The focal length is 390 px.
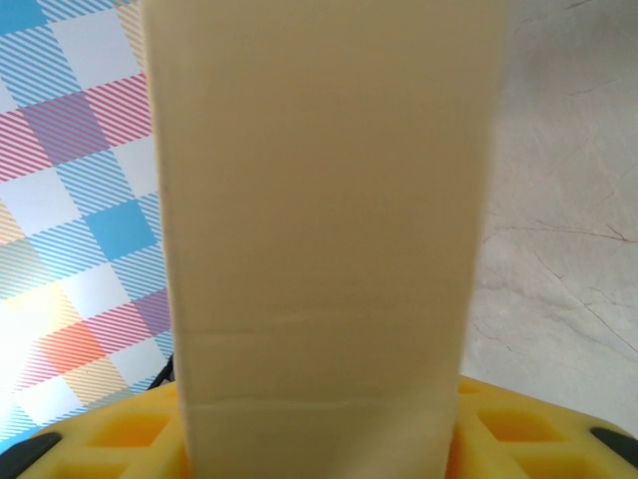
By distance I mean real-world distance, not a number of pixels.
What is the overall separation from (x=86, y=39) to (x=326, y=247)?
2.125 ft

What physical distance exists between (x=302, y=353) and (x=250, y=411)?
1.3cm

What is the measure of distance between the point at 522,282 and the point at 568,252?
0.129ft

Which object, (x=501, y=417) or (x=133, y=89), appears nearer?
(x=501, y=417)

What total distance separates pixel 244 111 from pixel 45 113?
2.135 feet

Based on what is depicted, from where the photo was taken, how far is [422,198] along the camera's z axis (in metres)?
0.056

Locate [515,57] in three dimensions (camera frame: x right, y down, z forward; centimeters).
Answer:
(7.9, -7.1, 15.1)

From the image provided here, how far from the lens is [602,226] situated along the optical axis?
14.4cm

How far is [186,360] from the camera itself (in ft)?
0.199

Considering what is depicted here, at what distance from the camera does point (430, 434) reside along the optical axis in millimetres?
62

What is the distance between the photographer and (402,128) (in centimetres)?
5.4

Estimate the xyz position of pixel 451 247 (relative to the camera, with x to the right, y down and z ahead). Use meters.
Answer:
(0.020, 0.001, 0.058)

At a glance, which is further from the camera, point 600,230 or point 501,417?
point 600,230

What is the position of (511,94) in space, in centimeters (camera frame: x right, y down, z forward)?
(8.1, -6.0, 16.0)

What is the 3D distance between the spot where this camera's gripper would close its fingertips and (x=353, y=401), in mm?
33

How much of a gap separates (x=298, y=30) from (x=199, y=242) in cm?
3.2

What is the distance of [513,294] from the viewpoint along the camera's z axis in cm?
20.8

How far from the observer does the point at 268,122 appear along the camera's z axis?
0.054m

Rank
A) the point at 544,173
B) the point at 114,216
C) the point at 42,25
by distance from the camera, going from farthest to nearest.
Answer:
the point at 114,216
the point at 42,25
the point at 544,173

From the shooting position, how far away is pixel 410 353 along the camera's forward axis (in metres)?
0.060

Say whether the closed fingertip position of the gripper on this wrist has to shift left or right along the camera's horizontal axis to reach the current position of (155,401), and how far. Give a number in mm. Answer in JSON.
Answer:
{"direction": "left", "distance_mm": 32}

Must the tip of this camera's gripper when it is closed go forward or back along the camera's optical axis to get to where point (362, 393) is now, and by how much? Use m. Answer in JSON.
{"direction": "back", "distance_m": 0.031}

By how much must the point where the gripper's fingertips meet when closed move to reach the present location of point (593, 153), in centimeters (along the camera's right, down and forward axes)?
(9.7, -6.6, 4.4)

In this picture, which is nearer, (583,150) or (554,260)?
(583,150)

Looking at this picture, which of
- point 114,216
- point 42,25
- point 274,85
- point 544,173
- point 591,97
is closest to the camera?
point 274,85

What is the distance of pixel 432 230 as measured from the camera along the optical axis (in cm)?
5.7
